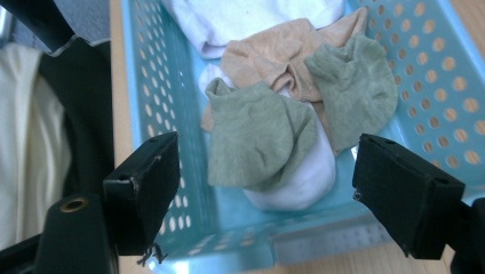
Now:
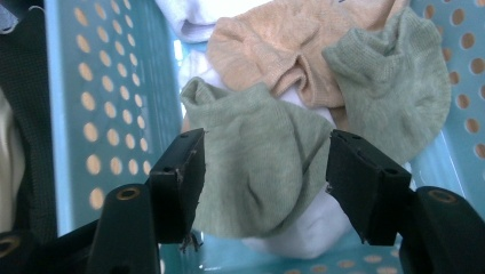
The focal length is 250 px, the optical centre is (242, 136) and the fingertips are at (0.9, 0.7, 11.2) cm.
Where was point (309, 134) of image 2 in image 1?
[297, 115]
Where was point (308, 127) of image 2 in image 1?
[296, 111]
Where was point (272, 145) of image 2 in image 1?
[271, 122]
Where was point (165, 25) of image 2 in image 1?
[187, 47]
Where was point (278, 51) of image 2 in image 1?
[273, 63]
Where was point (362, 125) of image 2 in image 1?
[333, 110]
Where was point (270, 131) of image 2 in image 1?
[270, 113]
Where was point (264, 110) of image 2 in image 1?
[265, 98]
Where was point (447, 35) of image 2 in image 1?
[390, 51]
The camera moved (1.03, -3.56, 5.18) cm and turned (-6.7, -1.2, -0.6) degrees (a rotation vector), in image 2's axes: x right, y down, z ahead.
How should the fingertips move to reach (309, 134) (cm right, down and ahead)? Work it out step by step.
Same point in image 1: (297, 115)
Lens distortion: small
Without the rotation = (297, 115) rotated by (6.7, 1.2, 0.6) degrees = (304, 86)
Shift in y = 86 - 134 = -48 px
Pixels from centre = 86 - 136 = -50 px
Depth = (focal length * move down - pixels from centre * move ahead) / shift = (250 * (-3.56) - (-50) * 5.18) / (-48) = (-890 - (-259)) / (-48) = -631 / (-48) = 13.1 cm
Right of the camera = (x - centre x) * depth / focal length = (309 - 242) * 13.1 / 250 = 3.5 cm
Down from the camera = (y - centre y) * depth / focal length = (134 - 136) * 13.1 / 250 = -0.1 cm
Offset = (right, down, depth) - fingertips = (3.5, -0.1, 13.1) - (0.9, 0.7, 11.2) = (2.6, -0.8, 1.9) cm
Between the fingers? no
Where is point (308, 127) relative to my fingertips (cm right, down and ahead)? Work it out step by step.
Same point in image 1: (296, 111)
Lens distortion: small
Without the rotation = (296, 111) rotated by (6.7, 1.2, 0.6) degrees = (303, 81)
Shift in y = 81 - 127 = -46 px
Pixels from centre = 81 - 136 = -55 px
Depth = (focal length * move down - pixels from centre * move ahead) / shift = (250 * (-3.56) - (-55) * 5.18) / (-46) = (-890 - (-284.9)) / (-46) = -605.1 / (-46) = 13.2 cm
Right of the camera = (x - centre x) * depth / focal length = (308 - 242) * 13.2 / 250 = 3.5 cm
Down from the camera = (y - centre y) * depth / focal length = (127 - 136) * 13.2 / 250 = -0.5 cm
Offset = (right, down, depth) - fingertips = (3.5, -0.5, 13.2) - (0.9, 0.7, 11.2) = (2.6, -1.2, 2.0) cm
Between the fingers? no
